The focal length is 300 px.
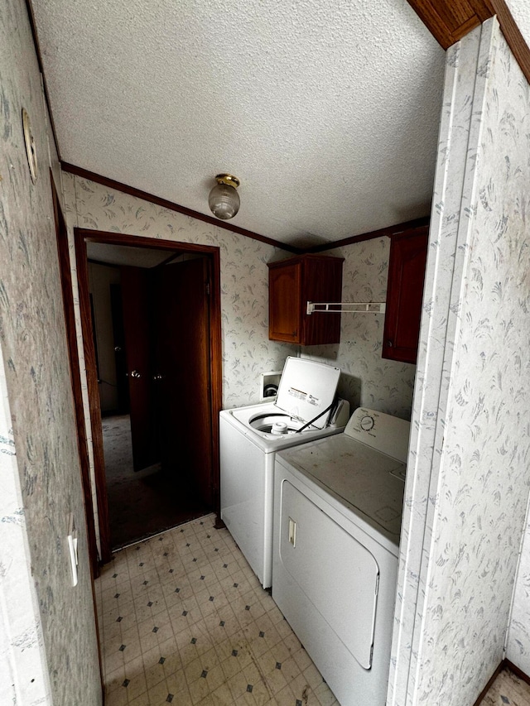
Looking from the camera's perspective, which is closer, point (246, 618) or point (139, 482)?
point (246, 618)

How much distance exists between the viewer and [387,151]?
45.1 inches

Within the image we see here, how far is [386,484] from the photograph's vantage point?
4.46ft

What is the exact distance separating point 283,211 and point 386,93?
3.01 ft

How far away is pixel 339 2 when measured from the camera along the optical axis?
26.4 inches

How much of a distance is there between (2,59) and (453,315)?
91cm

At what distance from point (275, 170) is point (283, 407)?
1563 mm

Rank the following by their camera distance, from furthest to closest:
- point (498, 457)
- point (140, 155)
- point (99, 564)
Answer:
1. point (99, 564)
2. point (140, 155)
3. point (498, 457)

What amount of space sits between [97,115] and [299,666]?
99.0 inches

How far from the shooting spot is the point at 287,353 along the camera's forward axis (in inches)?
102

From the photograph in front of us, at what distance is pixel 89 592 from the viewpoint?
3.52 ft

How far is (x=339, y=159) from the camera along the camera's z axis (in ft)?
4.00

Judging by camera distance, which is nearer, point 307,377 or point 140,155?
point 140,155

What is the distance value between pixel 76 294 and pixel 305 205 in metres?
1.37

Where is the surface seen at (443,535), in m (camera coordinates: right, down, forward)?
(0.49, 0.51, 0.84)

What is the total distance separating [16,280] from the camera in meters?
0.42

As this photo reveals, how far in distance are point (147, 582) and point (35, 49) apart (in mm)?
2474

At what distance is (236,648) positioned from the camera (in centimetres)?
151

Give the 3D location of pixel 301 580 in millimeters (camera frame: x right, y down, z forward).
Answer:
(178, 1098, 1465)

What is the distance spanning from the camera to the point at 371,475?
1437 millimetres

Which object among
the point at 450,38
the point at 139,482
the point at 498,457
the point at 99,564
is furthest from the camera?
the point at 139,482

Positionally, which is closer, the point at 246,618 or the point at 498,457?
the point at 498,457

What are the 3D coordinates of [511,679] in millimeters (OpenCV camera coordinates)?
(1142, 1512, 1408)
